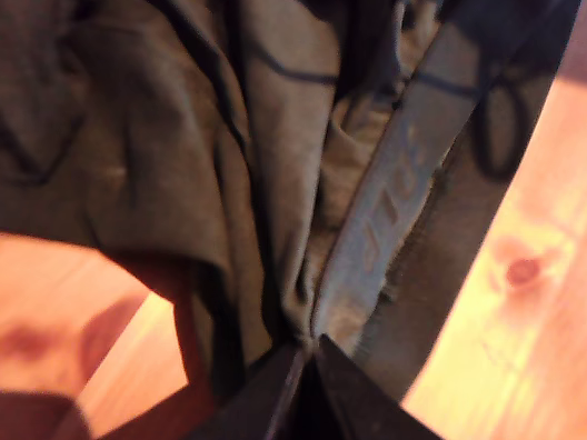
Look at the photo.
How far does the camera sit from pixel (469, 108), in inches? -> 7.8 inches
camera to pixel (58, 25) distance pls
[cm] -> 16.1 centimeters
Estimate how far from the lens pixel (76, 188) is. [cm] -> 15.9 centimeters
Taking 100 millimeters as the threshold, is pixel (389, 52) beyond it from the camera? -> yes
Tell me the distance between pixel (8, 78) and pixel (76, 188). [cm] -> 3.7 centimeters
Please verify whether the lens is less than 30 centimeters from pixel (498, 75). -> yes
